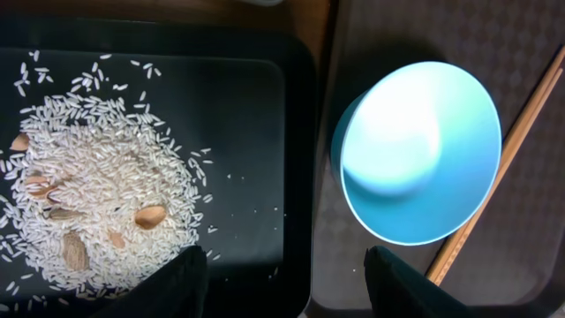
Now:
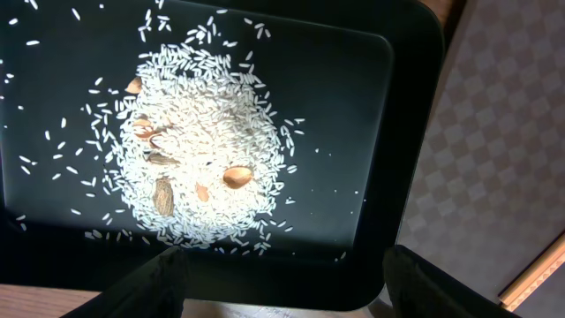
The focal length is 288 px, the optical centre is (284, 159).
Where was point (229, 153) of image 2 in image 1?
[138, 194]
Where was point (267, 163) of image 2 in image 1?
[182, 197]
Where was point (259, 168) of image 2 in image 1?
[173, 203]
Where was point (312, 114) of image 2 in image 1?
[218, 142]
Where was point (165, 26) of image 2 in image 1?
[45, 78]
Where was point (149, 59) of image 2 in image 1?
[33, 113]
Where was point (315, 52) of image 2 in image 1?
[209, 84]
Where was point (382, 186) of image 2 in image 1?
[296, 200]
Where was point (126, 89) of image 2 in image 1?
[11, 148]
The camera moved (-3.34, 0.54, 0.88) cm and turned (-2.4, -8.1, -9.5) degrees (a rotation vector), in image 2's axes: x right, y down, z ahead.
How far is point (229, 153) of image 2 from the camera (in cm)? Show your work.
Same point in image 1: (138, 194)
Lens distortion: small
With the camera's turn undone = (138, 194) rotated by (2.4, 8.1, 9.5) degrees = (184, 160)
Shift in x = 184 - 229 = -45 px
Pixels from centre = 184 - 284 = -100 px
Depth = (focal length * move right - pixels from centre * move ahead) / shift = (288 * (-3.34) - (-100) * 0.88) / (-45) = (-961.92 - (-88)) / (-45) = -873.92 / (-45) = 19.4 cm
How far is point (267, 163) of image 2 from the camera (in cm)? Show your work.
Same point in image 1: (182, 197)
Lens distortion: small
With the camera's turn undone = (182, 197) rotated by (2.4, 8.1, 9.5) degrees = (222, 170)
Shift in x = 222 - 267 = -45 px
Pixels from centre = 222 - 284 = -62 px
Depth = (focal length * move right - pixels from centre * move ahead) / shift = (288 * (-3.34) - (-62) * 0.88) / (-45) = (-961.92 - (-54.56)) / (-45) = -907.36 / (-45) = 20.2 cm
